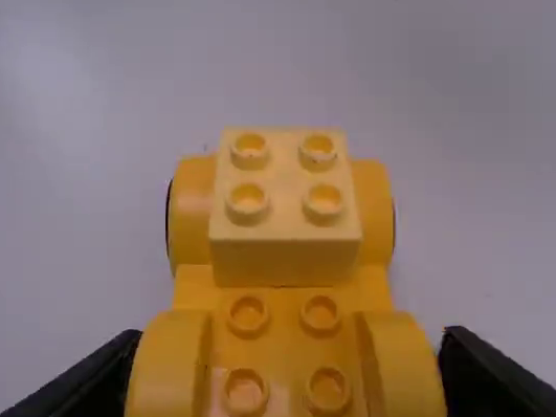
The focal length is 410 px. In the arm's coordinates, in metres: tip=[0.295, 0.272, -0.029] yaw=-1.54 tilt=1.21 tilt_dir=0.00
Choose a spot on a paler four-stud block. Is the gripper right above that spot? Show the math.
Paler four-stud block: pixel (286, 209)
Spot straight below the gripper: (295, 352)
Error right in the picture ≈ -0.003 m
Error up in the picture ≈ 0.021 m
Picture right, in the arm's axes = (cos(yaw), sin(yaw)) = (cos(-1.54), sin(-1.54)) = (0.031, -1.000)
Picture up, in the arm's axes = (-sin(yaw), cos(yaw)) = (1.000, 0.031)
Move = error right × picture right + error up × picture up = -0.003 × (0.031, -1.000) + 0.021 × (1.000, 0.031) = (0.021, 0.004) m
Goal = tip + move = (0.295, 0.272) + (0.021, 0.004) = (0.316, 0.276) m
Distance to move = √(0.021² + 0.004²) = 0.021 m
Lined up (within 0.02 m)? 0.021 ≥ 0.02, so no
